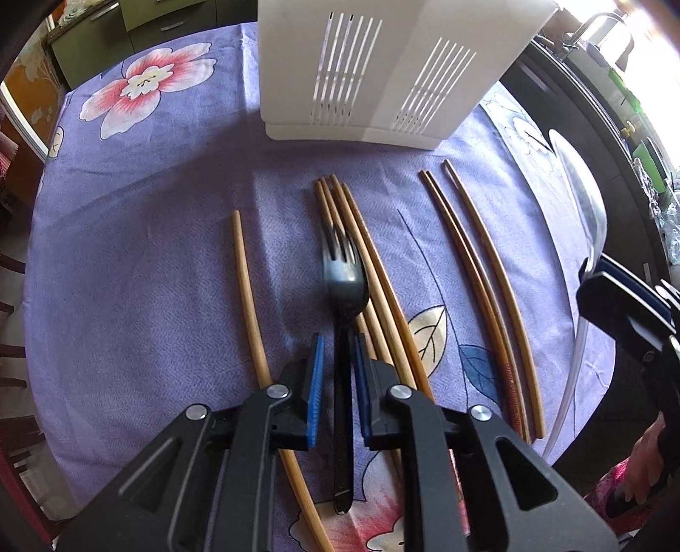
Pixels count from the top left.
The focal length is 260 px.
Q: Based on this photo, what's the distance between the surface at [453, 316] and the surface at [269, 306]? (Unit: metres)
A: 0.106
Q: Estimate the camera's range to the surface at [453, 316]. (Unit: metres)
A: 0.146
Q: What distance separates the tablecloth at [149, 255] from the camera? (Unit: metres)
A: 0.121
Q: How much further away from here is the surface at [528, 171] than the surface at [373, 152]? (Unit: metres)
A: 0.042
Q: Which has the larger depth value, the surface at [269, 306] or the surface at [313, 426]?
A: surface at [269, 306]
